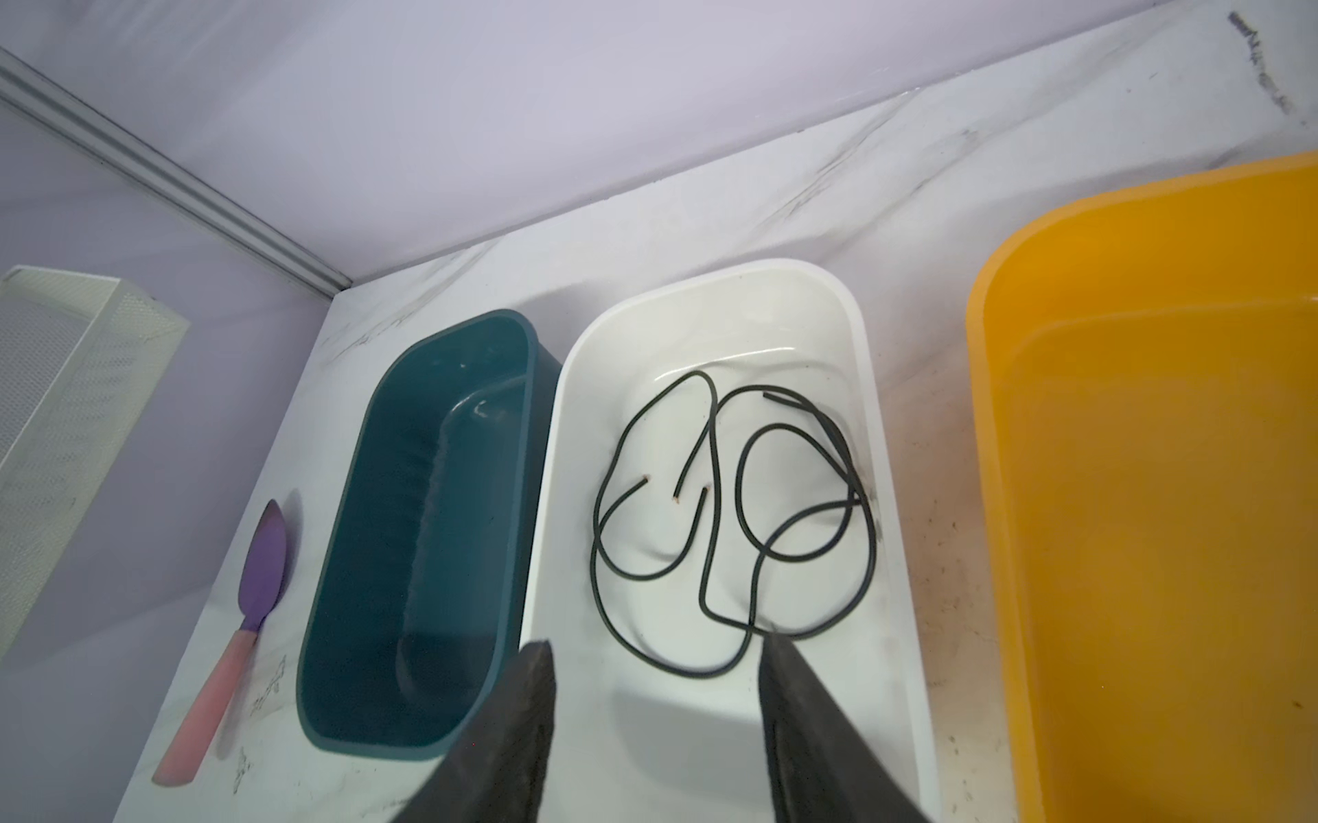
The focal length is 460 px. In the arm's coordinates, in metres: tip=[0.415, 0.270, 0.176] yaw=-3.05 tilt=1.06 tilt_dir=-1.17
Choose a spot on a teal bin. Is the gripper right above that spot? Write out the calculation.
Teal bin: at (414, 629)
Where the gripper would land: (806, 667)
Offset right in the image ≈ -0.267 m
Offset up in the image ≈ 0.026 m
Image right, in the arm's axes = (cos(yaw), sin(yaw)) = (cos(-3.05), sin(-3.05)) = (-0.996, -0.091)
Image up, in the arm's axes = (-sin(yaw), cos(yaw)) = (0.091, -0.996)
Move = offset right × image right + offset up × image up = -0.267 × (-0.996, -0.091) + 0.026 × (0.091, -0.996) = (0.268, -0.002) m
Target = tip + move = (0.415, 0.270) + (0.268, -0.002) = (0.683, 0.268) m
Distance to move = √(0.268² + (-0.002)²) = 0.268 m
Lined up (within 0.02 m)? 0.268 ≥ 0.02, so no
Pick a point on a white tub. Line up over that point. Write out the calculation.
White tub: at (656, 752)
Where the gripper would land: (806, 667)
Offset right in the image ≈ -0.077 m
Offset up in the image ≈ -0.033 m
Image right, in the arm's axes = (cos(yaw), sin(yaw)) = (cos(-3.05), sin(-3.05)) = (-0.996, -0.091)
Image up, in the arm's axes = (-sin(yaw), cos(yaw)) = (0.091, -0.996)
Move = offset right × image right + offset up × image up = -0.077 × (-0.996, -0.091) + (-0.033) × (0.091, -0.996) = (0.074, 0.040) m
Target = tip + move = (0.415, 0.270) + (0.074, 0.040) = (0.489, 0.310) m
Distance to move = √(0.074² + 0.040²) = 0.084 m
Already lined up (within 0.02 m)? 0.084 ≥ 0.02, so no
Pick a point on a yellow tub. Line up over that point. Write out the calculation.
Yellow tub: at (1141, 315)
Where the gripper would land: (806, 667)
Offset right in the image ≈ 0.166 m
Offset up in the image ≈ 0.124 m
Image right, in the arm's axes = (cos(yaw), sin(yaw)) = (cos(-3.05), sin(-3.05)) = (-0.996, -0.091)
Image up, in the arm's axes = (-sin(yaw), cos(yaw)) = (0.091, -0.996)
Move = offset right × image right + offset up × image up = 0.166 × (-0.996, -0.091) + 0.124 × (0.091, -0.996) = (-0.154, -0.139) m
Target = tip + move = (0.415, 0.270) + (-0.154, -0.139) = (0.261, 0.131) m
Distance to move = √((-0.154)² + (-0.139)²) = 0.207 m
Already lined up (within 0.02 m)? 0.207 ≥ 0.02, so no
